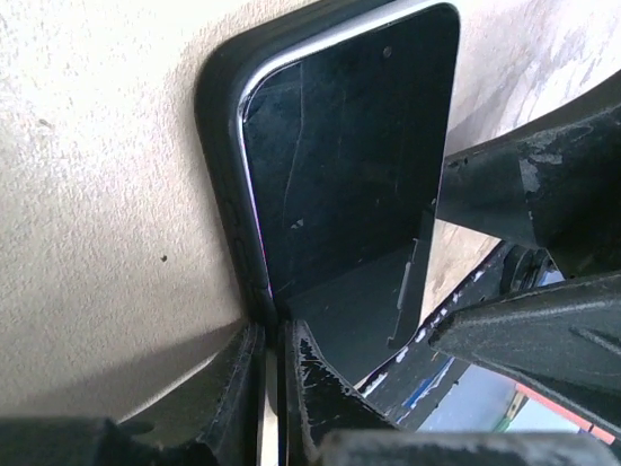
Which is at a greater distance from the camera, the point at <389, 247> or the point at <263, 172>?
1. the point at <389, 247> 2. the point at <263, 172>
1.
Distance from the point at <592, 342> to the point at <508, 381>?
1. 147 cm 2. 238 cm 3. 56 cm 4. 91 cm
3.
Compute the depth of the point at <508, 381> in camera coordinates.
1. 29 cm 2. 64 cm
2.
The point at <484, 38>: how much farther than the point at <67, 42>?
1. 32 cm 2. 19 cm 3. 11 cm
3.
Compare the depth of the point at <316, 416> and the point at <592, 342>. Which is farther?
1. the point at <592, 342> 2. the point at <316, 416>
1.
